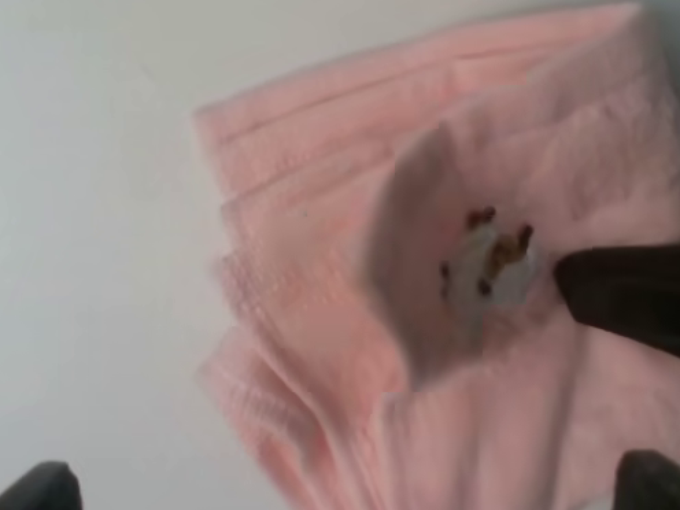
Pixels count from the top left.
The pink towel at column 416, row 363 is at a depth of 21.6 cm.
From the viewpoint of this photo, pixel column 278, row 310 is 23.4 cm away.
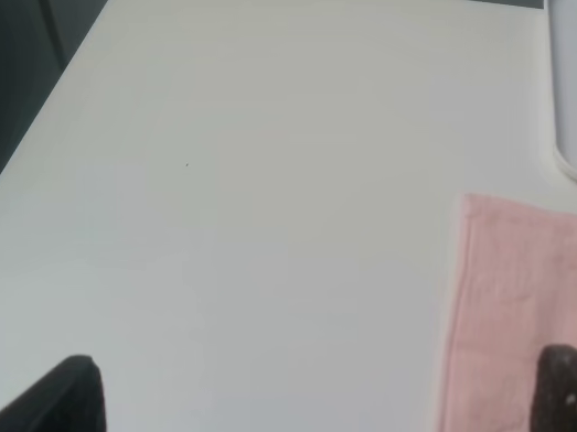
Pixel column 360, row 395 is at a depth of 38.9 cm.
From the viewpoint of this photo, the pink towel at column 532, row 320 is 42.7 cm away.
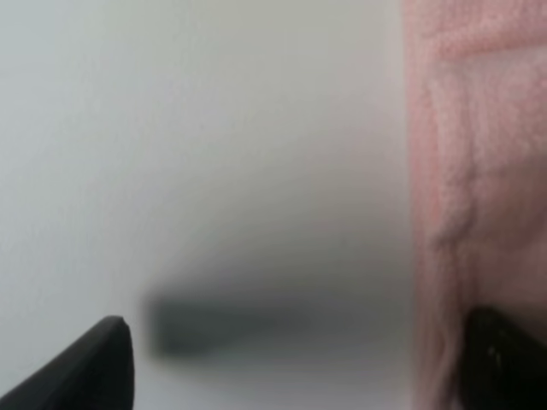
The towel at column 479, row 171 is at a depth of 10.2 cm.
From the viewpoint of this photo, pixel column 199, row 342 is 12.5 cm away.
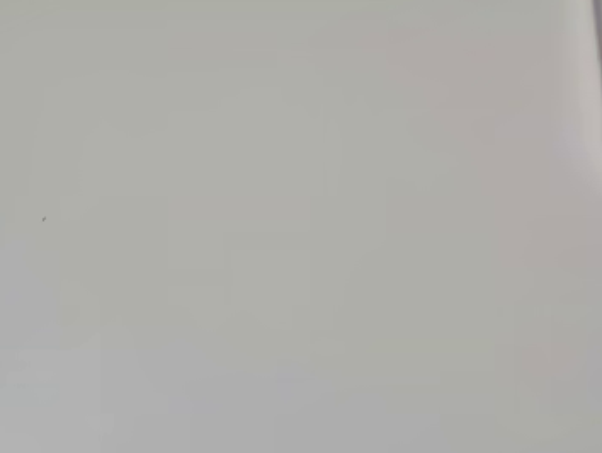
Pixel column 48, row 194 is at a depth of 49.7 cm.
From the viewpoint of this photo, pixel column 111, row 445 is 40.7 cm away.
